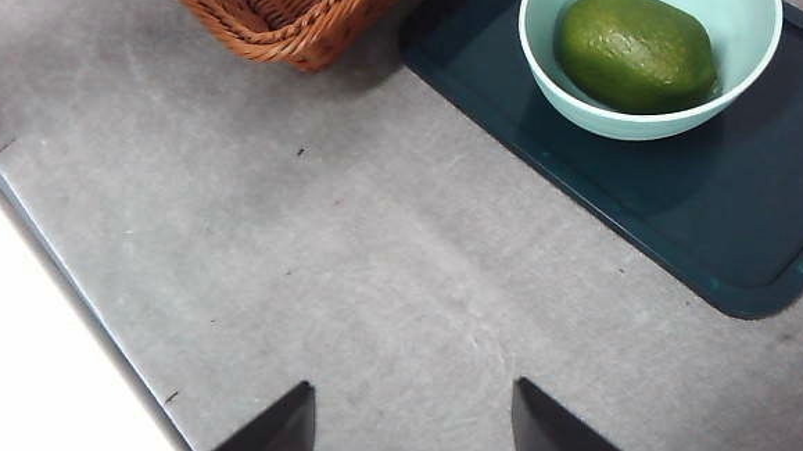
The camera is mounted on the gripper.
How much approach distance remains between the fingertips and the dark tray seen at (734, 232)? approx. 19.2cm
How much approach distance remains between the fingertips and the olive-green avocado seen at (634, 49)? approx. 21.6cm
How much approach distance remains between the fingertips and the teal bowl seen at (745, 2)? approx. 22.9cm
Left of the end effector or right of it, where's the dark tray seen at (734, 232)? right
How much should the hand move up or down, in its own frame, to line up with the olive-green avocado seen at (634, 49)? up: 5.3cm
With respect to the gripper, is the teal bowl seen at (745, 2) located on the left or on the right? right
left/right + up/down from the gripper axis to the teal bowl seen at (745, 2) right: 16.5cm, up: 7.4cm
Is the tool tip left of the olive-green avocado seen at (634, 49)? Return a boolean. true
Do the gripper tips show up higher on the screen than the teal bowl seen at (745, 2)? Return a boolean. false
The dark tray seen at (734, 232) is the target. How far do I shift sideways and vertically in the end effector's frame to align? right: 16.1cm, down: 3.3cm
